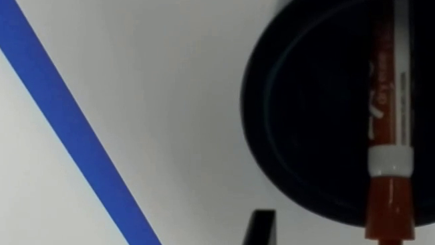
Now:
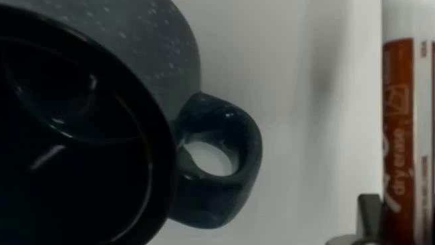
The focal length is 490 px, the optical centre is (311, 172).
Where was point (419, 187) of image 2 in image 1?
moved
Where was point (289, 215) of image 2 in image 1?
out of view
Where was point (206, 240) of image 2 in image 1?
out of view
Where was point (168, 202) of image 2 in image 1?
out of view
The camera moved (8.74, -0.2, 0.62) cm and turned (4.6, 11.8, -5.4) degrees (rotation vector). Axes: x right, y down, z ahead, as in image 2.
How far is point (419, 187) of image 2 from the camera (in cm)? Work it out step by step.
Same point in image 1: it moved, so can't triangulate
Estimated depth ≈ 15.1 cm
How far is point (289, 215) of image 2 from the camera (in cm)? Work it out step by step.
Same point in image 1: out of view, so can't triangulate
Estimated depth ≈ 29.0 cm
